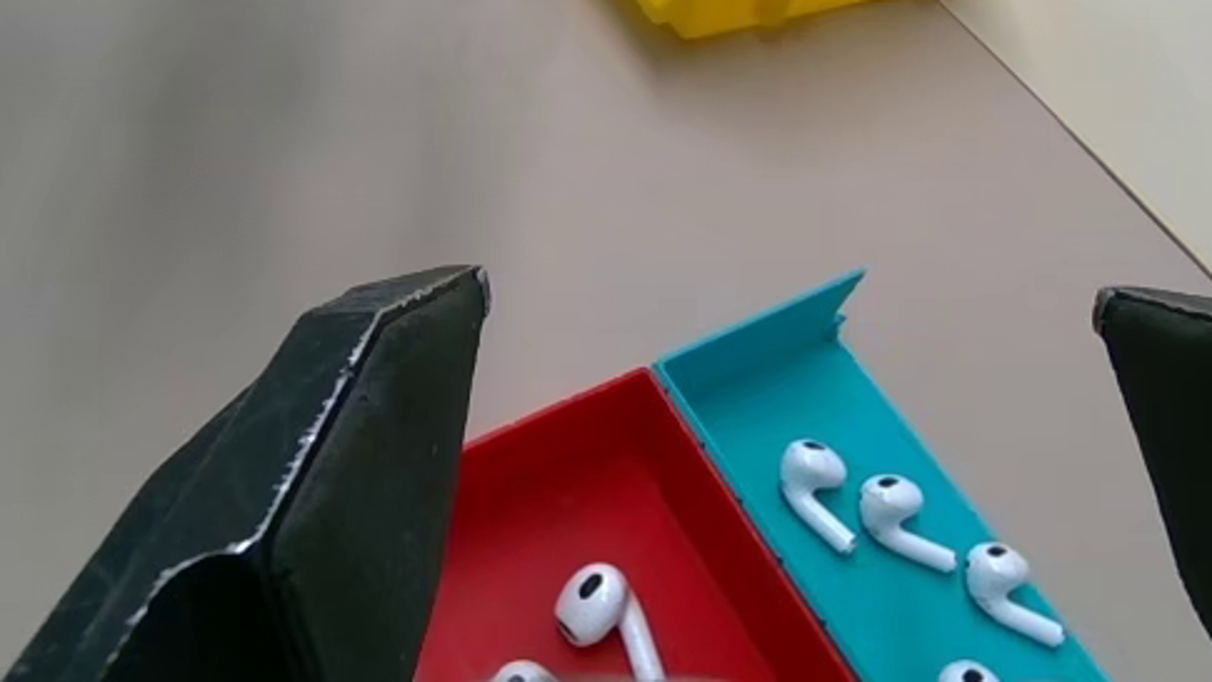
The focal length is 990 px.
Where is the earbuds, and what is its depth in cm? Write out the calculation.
Pixel: (890, 525)
Opposite edges: (876, 478), (923, 566)
Span in the image = √((923 − 876)² + (566 − 478)²) = 100 px
Real span ≈ 2.5 cm
Depth = focal length × real span ÷ span in the image = 990 × 2.5 ÷ 100 = 24.8 cm
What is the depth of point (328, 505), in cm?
6.2
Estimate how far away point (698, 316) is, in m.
0.289
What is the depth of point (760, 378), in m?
0.278
